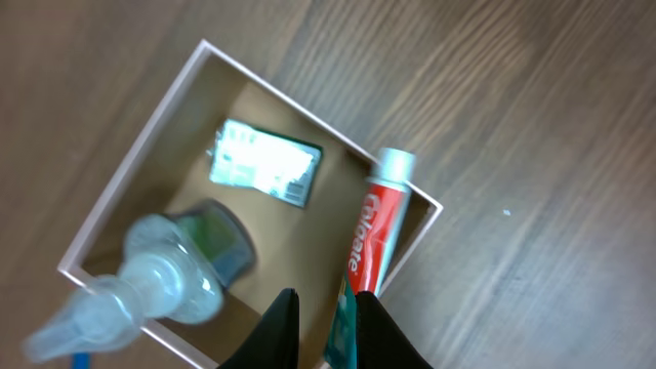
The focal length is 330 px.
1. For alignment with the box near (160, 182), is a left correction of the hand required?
yes
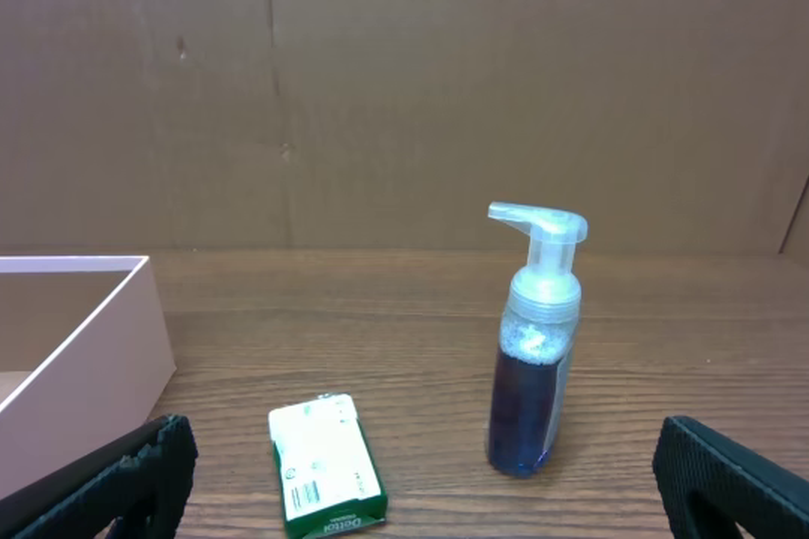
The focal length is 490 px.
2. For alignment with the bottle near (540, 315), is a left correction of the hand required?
no
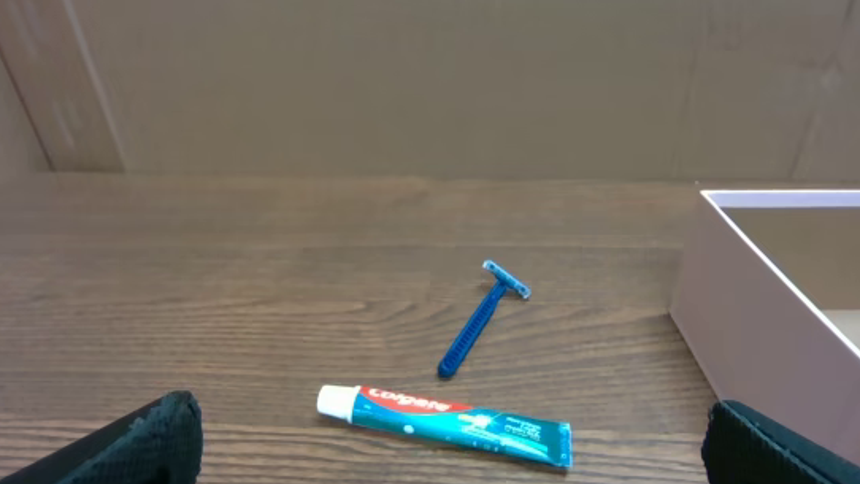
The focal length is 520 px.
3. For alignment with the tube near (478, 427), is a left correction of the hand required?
no
